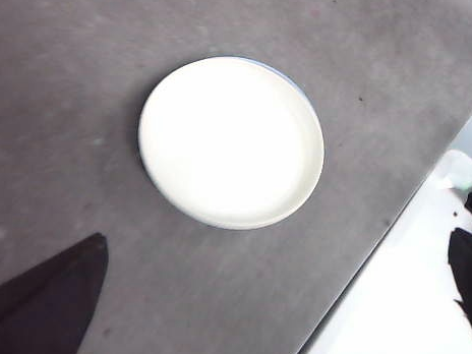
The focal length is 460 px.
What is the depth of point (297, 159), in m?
0.53
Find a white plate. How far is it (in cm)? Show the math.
Location: (233, 146)
Edge pixels: (139, 142), (322, 142)
Size in pixels = 322 - 139 = 183 px
Real size ~ 20.1 cm
Depth = focal length * real size / size in pixels = 460 * 20.1 / 183 = 50.5 cm
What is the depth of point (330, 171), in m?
0.55
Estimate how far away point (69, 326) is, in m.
0.10
